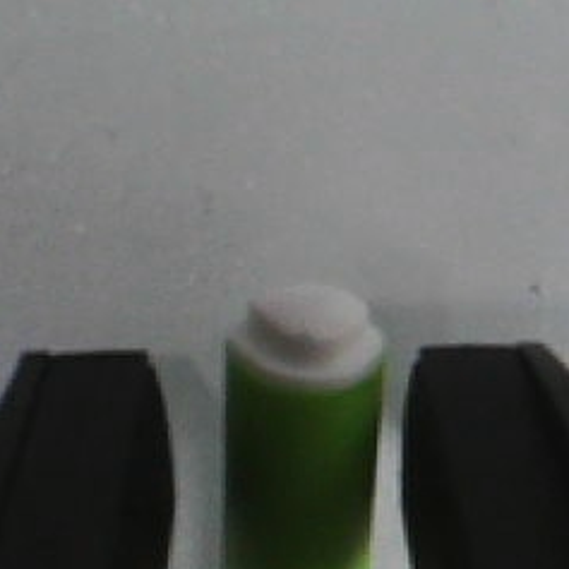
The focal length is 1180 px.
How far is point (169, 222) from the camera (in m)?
0.121
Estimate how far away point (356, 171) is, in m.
0.120
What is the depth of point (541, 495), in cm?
9.1
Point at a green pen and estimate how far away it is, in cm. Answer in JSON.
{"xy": [303, 536], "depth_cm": 11.5}
